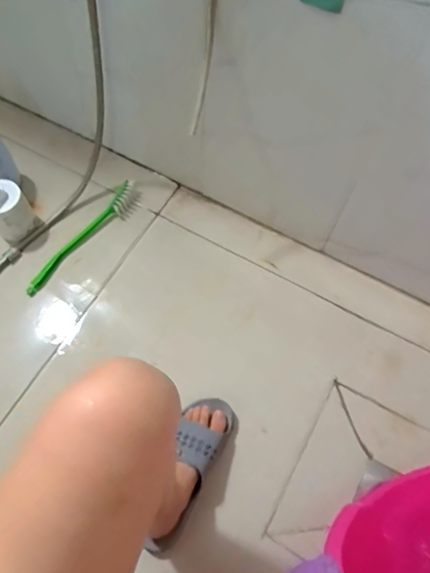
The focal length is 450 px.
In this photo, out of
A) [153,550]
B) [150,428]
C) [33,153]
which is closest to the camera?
[150,428]

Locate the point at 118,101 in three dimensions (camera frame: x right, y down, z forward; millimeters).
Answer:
(-199, -382, 923)

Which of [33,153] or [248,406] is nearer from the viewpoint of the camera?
[248,406]

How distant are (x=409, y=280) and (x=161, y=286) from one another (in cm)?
52.2

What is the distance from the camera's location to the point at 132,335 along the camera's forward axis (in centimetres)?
90.5

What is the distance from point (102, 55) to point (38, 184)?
0.37 m

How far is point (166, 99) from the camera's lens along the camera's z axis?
955 millimetres

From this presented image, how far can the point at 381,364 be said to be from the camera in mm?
903

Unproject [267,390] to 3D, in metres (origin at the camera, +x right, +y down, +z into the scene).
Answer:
(0.102, 0.201, 0.862)

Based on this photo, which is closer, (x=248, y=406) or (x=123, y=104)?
(x=248, y=406)

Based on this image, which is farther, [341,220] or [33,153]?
[33,153]

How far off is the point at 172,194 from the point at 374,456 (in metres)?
0.71

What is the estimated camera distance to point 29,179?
1020 mm

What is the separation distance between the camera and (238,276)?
3.114 feet

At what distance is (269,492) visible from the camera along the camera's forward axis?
0.81 meters

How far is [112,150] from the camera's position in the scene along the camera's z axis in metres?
1.07

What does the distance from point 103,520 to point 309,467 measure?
561 mm

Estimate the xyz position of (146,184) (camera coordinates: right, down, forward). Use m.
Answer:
(-0.163, -0.244, 1.070)

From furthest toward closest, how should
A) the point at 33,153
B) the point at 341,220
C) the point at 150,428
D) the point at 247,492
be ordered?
1. the point at 33,153
2. the point at 341,220
3. the point at 247,492
4. the point at 150,428

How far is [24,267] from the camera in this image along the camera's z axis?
38.28 inches

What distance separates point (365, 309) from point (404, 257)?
0.457 ft

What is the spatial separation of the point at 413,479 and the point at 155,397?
0.61 m

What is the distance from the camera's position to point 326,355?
893 millimetres
